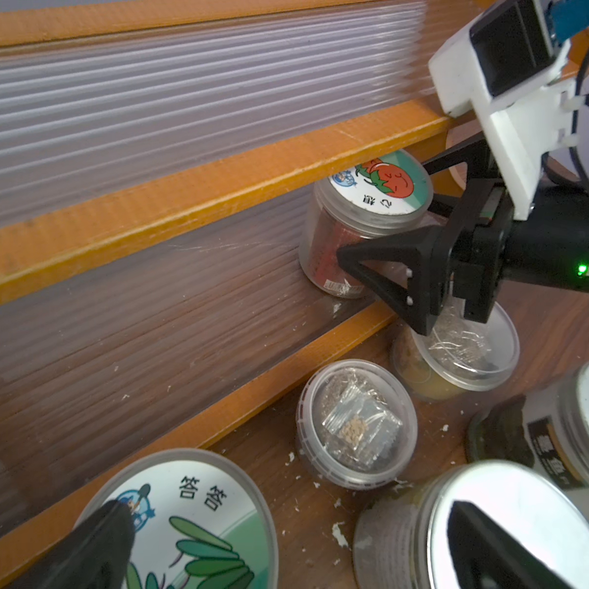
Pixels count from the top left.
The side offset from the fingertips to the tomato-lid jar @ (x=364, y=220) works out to 5.4 cm to the right.
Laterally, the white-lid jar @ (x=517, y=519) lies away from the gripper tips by 10.3 cm to the right.
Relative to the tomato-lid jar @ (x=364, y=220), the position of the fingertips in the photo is lower.
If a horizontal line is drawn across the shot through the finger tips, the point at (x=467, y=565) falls below it.
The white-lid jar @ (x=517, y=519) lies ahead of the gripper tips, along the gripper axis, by 2.9 cm.
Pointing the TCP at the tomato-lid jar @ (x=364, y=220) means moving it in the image up.
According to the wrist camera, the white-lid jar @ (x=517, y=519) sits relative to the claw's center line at 5.5 cm down.
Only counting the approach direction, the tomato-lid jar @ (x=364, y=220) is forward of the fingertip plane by 16.3 cm.
